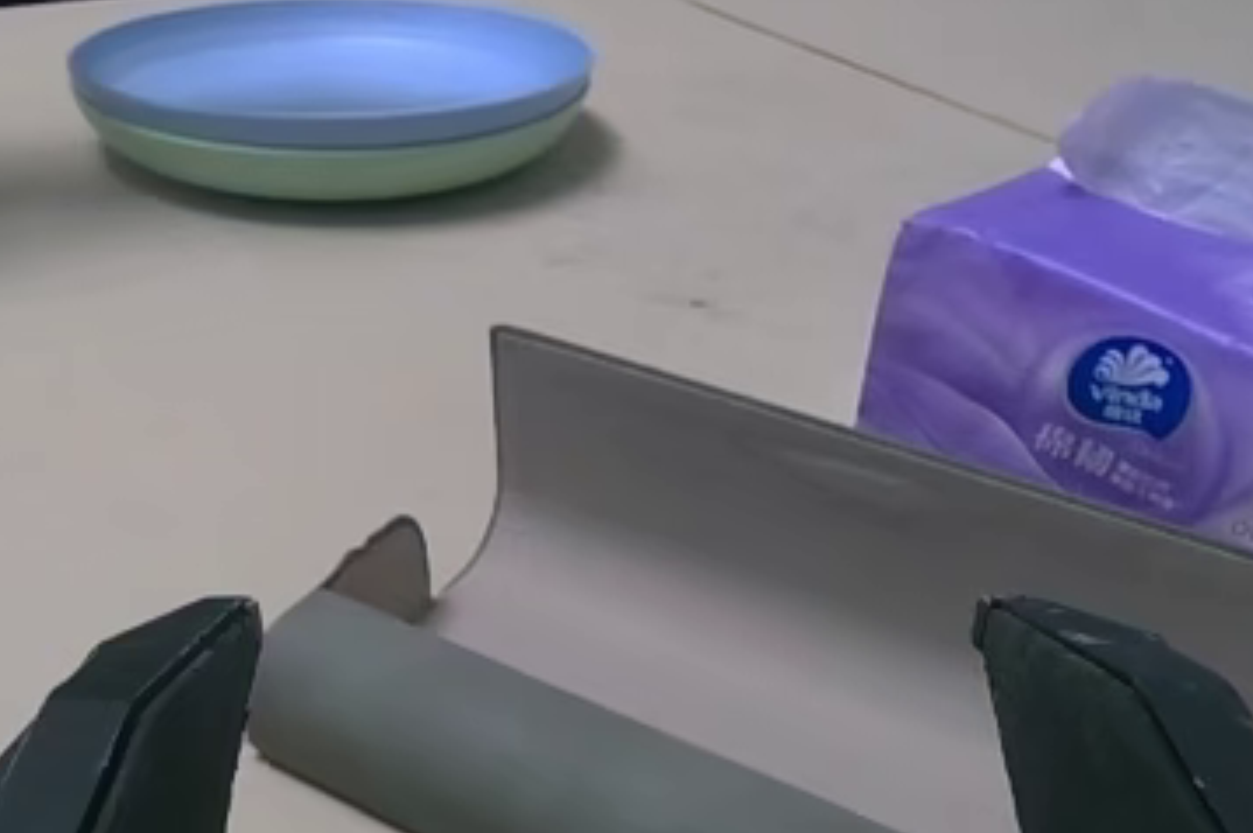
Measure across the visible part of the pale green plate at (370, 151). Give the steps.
True span: about 14.7 cm
Edges: (121, 155), (551, 149)
Span in the image = sqrt((551 - 121)^2 + (155 - 149)^2) = 430 px
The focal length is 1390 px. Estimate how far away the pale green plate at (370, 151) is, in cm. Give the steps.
Distance = focal length * true span / span in the image = 1390 * 14.7 / 430 = 47.5 cm
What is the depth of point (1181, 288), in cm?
27.8
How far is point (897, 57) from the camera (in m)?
0.666
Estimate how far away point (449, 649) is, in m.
0.231
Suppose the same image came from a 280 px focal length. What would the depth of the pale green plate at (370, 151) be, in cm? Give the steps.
Distance = focal length * true span / span in the image = 280 * 14.7 / 430 = 9.6 cm
